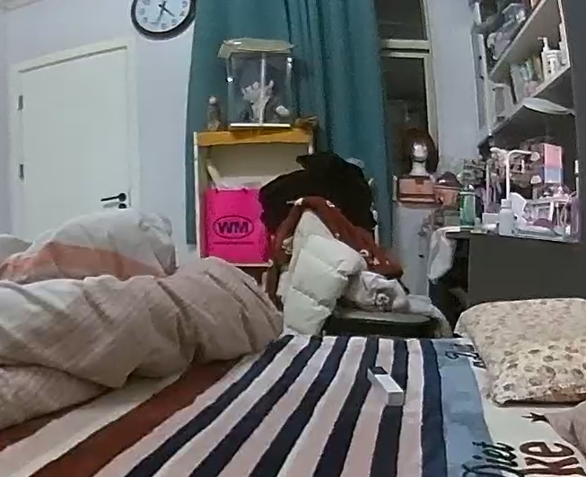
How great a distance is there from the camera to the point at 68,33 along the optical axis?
3.368 metres

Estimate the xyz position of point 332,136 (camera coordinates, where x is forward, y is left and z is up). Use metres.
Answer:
(3.028, -0.224, 0.566)

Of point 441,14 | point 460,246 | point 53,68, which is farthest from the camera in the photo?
point 53,68

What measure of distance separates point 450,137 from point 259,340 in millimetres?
2278

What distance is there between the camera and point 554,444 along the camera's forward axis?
669 millimetres

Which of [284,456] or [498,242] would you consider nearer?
[284,456]

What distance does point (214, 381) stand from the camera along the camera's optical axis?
982 millimetres

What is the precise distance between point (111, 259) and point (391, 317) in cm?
125.9

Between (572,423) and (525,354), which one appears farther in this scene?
(525,354)

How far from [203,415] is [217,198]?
2216 mm

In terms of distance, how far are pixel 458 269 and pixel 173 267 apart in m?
1.067

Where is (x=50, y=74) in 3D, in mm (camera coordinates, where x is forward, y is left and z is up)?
(3406, 1557, 1201)

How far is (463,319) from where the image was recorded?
1.425 meters

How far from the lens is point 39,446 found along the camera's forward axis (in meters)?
0.636

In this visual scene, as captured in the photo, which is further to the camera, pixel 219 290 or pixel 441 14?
pixel 441 14

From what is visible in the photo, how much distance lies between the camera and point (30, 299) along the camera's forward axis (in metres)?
0.781

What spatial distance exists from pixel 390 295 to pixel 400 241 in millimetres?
1106

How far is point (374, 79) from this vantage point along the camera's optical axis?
2984mm

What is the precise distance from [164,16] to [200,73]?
53.2cm

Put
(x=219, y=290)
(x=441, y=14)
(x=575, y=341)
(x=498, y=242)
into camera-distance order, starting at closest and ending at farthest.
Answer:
(x=575, y=341), (x=219, y=290), (x=498, y=242), (x=441, y=14)

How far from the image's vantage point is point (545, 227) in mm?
1546

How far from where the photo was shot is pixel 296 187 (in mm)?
2331

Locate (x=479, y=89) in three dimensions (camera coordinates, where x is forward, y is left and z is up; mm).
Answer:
(2944, -1052, 885)
